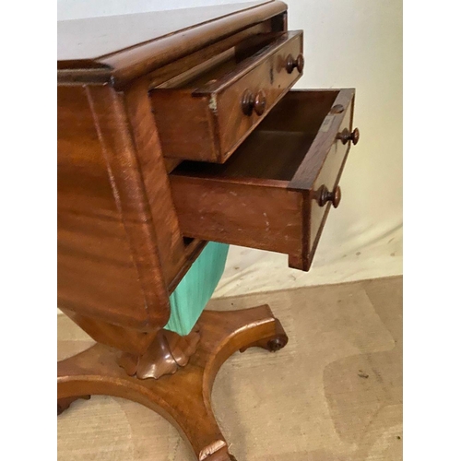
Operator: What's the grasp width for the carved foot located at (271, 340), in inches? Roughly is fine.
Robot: 3 in
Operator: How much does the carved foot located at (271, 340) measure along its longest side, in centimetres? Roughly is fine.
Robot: 12 cm
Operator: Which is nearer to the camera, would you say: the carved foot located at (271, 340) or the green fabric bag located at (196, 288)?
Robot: the green fabric bag
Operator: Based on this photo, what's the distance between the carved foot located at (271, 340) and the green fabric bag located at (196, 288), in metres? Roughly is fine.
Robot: 0.35 m
